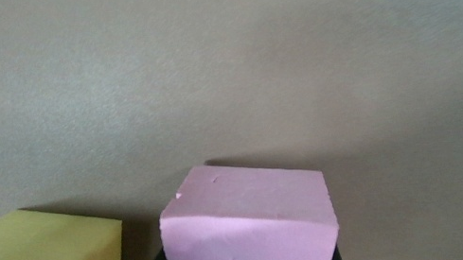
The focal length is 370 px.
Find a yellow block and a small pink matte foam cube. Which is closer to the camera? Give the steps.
Yellow block: at (30, 251), depth ≈ 16.3 cm
Small pink matte foam cube: at (249, 234), depth ≈ 12.6 cm
Comparison: 12.6 < 16.3
Closer to the camera: small pink matte foam cube
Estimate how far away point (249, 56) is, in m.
0.182
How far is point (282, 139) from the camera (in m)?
0.189
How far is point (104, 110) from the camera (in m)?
0.188
